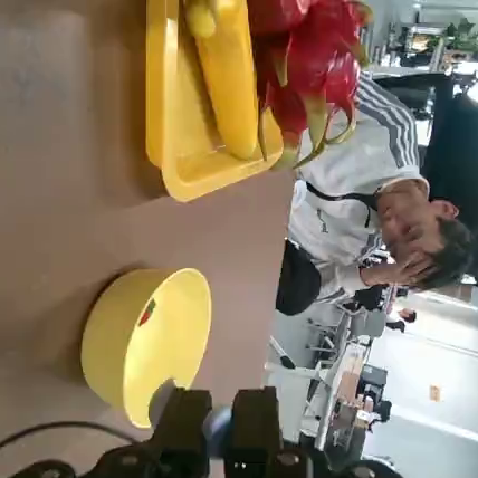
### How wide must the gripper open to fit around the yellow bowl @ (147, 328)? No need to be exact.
11 cm

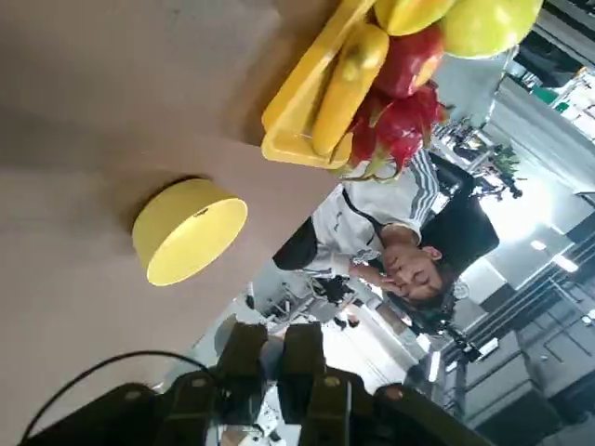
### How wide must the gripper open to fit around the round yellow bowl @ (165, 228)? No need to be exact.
10 cm

